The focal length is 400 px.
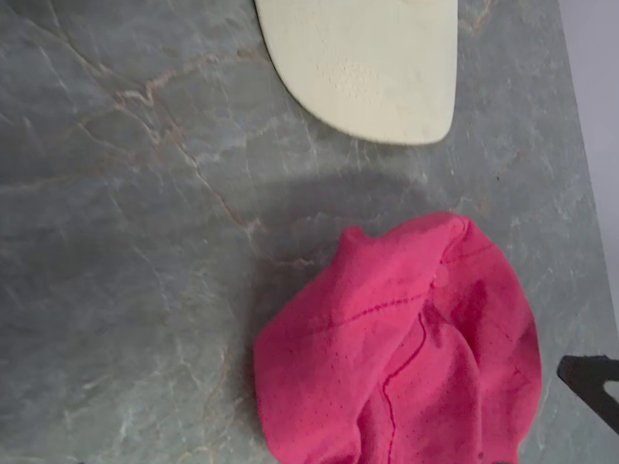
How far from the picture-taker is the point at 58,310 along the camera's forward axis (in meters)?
0.13

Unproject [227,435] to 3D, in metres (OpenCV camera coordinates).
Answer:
(-0.034, 0.079, 0.159)

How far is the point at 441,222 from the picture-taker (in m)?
0.20

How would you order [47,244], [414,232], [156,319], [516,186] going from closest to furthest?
[47,244] < [156,319] < [414,232] < [516,186]

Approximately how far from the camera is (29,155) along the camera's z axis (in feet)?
0.42

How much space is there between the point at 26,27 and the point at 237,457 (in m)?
0.17

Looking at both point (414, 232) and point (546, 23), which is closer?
point (414, 232)

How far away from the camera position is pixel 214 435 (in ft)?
0.51

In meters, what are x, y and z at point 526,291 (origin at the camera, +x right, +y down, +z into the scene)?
(0.191, 0.051, 0.371)

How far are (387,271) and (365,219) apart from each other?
0.241ft

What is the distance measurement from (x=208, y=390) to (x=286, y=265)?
0.217 feet

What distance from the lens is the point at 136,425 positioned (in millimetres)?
136

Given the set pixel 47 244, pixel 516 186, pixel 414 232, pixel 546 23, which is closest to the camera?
pixel 47 244

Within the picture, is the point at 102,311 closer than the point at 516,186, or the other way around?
the point at 102,311

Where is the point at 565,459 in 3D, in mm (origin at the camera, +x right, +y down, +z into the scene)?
(235, 198, 375)

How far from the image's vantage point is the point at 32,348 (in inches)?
4.72

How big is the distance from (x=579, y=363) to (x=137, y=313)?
197mm

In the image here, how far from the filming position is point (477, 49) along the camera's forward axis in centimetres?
37.9

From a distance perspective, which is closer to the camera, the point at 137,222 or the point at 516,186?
the point at 137,222

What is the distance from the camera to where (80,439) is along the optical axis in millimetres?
124

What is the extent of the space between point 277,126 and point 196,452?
0.478 ft

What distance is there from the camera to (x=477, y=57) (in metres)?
0.38

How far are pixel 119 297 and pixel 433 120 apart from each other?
22.0 cm
